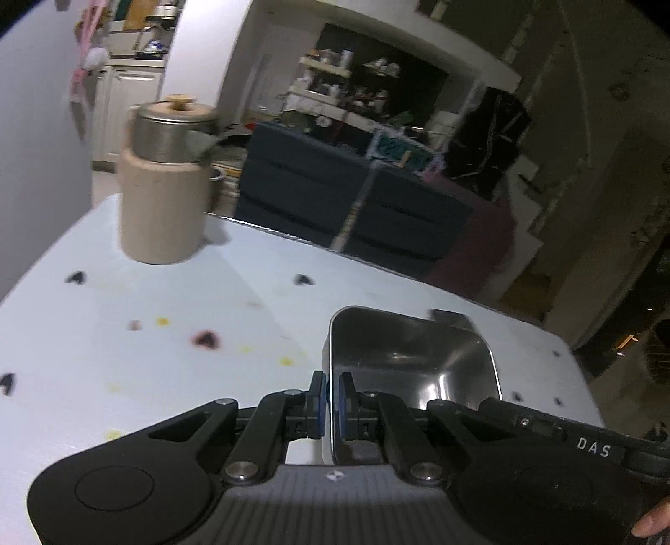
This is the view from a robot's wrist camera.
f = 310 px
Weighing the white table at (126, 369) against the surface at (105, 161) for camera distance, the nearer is the white table at (126, 369).
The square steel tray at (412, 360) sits 8.5 inches from the camera.
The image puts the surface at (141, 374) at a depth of 11.1 inches.
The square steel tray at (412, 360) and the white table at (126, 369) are 11.2 inches apart.
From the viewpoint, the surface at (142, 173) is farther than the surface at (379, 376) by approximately 3.7 inches.
